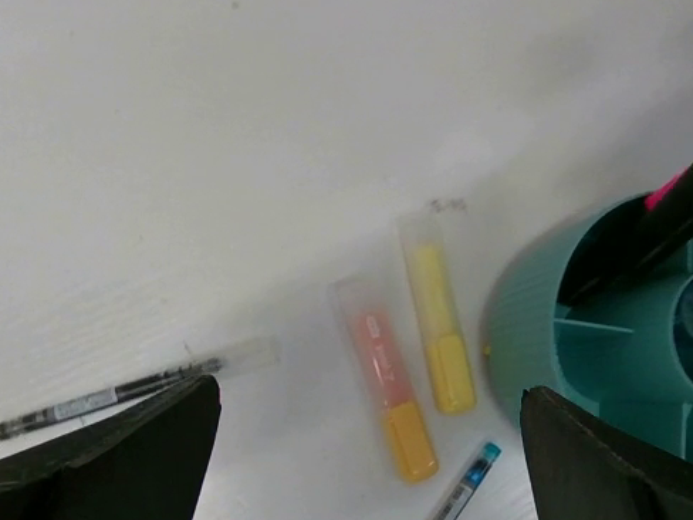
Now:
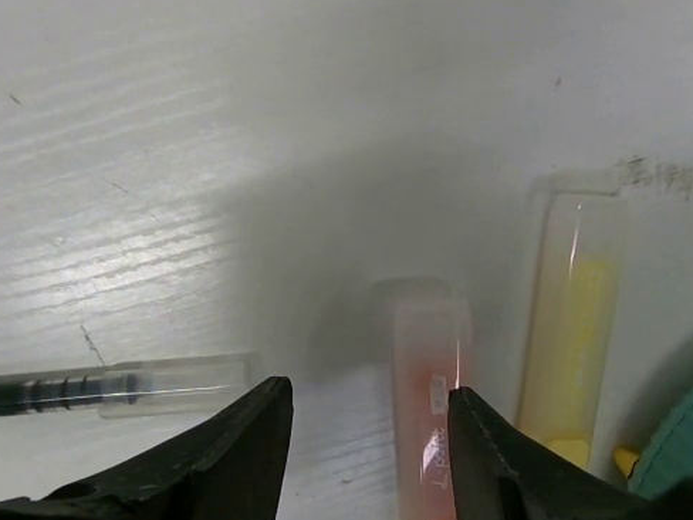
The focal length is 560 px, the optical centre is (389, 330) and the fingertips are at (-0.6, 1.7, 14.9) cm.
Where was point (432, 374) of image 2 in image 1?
[366, 317]
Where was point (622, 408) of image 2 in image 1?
[475, 323]
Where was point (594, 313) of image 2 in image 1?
[437, 271]
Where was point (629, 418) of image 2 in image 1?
[481, 328]
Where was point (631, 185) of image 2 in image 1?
[436, 213]
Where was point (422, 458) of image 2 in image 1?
[374, 365]
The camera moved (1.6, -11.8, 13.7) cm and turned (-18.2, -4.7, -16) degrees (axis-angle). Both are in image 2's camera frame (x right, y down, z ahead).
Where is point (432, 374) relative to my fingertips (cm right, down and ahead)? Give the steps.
Same point in image 1: (366, 317)
Lens distortion: small
Without the rotation = (366, 317) rotated by (18.2, 4.7, 16) degrees = (442, 134)
Shift in y = 134 - 374 = -240 px
Pixels from centre = 134 - 330 = -196 px
Depth = (focal length * move down - pixels from centre * move ahead) / shift = (560 * (-11.8) - (-196) * 13.7) / (-240) = (-6608 - (-2685.2)) / (-240) = -3922.8 / (-240) = 16.3 cm
Right of the camera = (x - centre x) * depth / focal length = (432 - 389) * 16.3 / 560 = 1.3 cm
Down from the camera = (y - centre y) * depth / focal length = (374 - 330) * 16.3 / 560 = 1.3 cm
Offset = (right, down, depth) - fingertips = (1.3, 1.3, 16.3) - (-0.6, 1.7, 14.9) = (1.9, -0.4, 1.4) cm
If I closed now, would that point be between the fingertips? maybe
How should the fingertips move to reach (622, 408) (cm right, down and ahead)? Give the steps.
Same point in image 1: (475, 323)
Lens distortion: small
Without the rotation = (475, 323) rotated by (18.2, 4.7, 16) degrees = (552, 172)
Shift in y = 172 - 408 = -236 px
Pixels from centre = 172 - 330 = -158 px
Depth = (focal length * move down - pixels from centre * move ahead) / shift = (560 * (-11.8) - (-158) * 13.7) / (-236) = (-6608 - (-2164.6)) / (-236) = -4443.4 / (-236) = 18.8 cm
Right of the camera = (x - centre x) * depth / focal length = (622 - 389) * 18.8 / 560 = 7.8 cm
Down from the camera = (y - centre y) * depth / focal length = (408 - 330) * 18.8 / 560 = 2.6 cm
Offset = (right, down, depth) - fingertips = (7.8, 2.6, 18.8) - (-0.6, 1.7, 14.9) = (8.4, 0.9, 3.9) cm
If I closed now, would that point be between the fingertips? no
